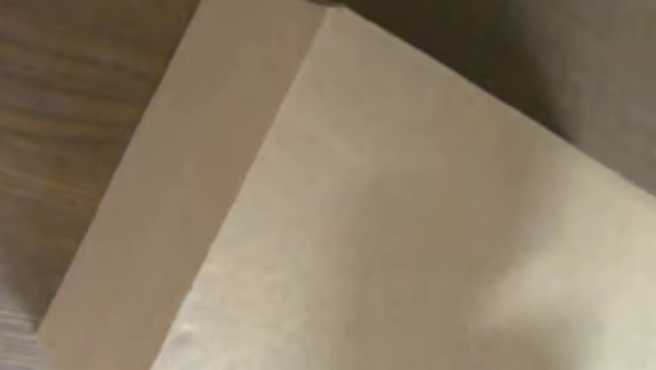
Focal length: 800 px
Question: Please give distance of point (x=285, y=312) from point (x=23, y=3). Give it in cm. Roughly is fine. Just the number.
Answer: 13

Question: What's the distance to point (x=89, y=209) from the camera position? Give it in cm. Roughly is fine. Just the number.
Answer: 28

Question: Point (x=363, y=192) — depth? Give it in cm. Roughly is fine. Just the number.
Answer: 20

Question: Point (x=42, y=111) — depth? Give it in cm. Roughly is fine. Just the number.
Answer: 26

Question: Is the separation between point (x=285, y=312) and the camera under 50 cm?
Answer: Yes

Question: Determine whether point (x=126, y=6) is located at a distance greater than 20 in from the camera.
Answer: No

